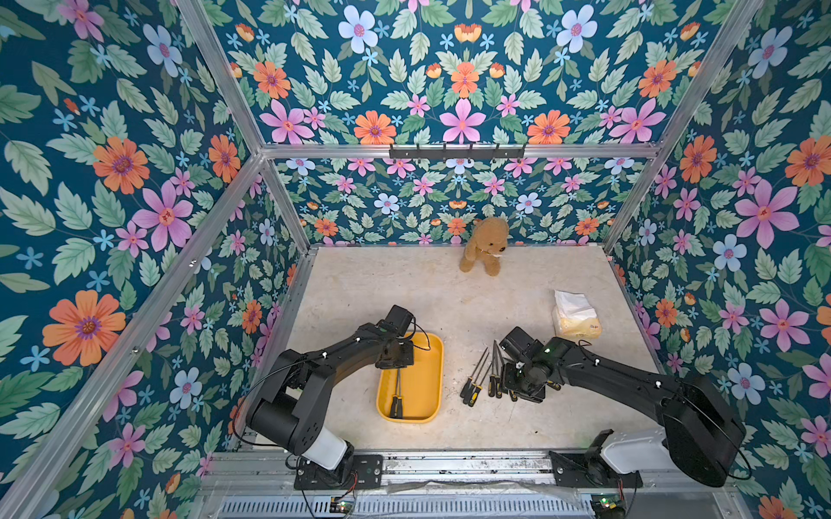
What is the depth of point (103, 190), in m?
0.54
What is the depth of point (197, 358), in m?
0.74
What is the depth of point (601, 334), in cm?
96.7
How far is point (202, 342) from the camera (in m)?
0.76
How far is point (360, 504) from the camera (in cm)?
71.6
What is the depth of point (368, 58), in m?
0.78
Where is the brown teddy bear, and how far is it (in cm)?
(487, 243), 101.8 cm
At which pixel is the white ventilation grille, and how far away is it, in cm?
(230, 507), 71.4 cm
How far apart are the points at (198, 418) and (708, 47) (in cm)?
150.4
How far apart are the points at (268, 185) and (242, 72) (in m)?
0.32
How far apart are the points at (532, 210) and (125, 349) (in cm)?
112.0
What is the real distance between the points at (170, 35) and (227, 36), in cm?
11.9
